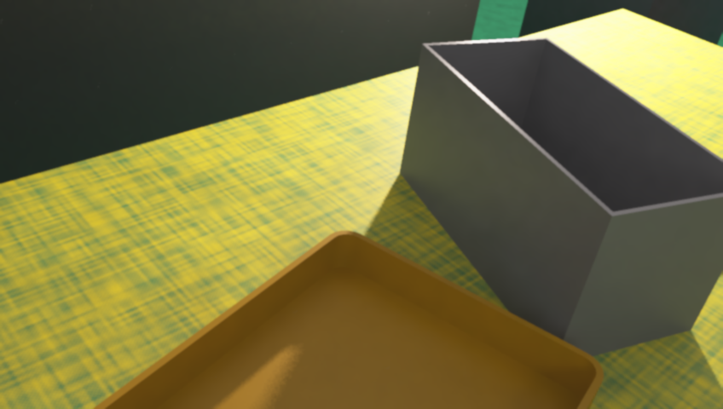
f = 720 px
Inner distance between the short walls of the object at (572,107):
21cm
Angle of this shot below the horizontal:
35°
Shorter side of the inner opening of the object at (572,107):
10cm
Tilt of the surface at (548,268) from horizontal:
90°
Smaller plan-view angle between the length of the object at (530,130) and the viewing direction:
27°
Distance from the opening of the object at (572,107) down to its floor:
11cm
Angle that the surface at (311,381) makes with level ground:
0°
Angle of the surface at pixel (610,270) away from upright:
0°
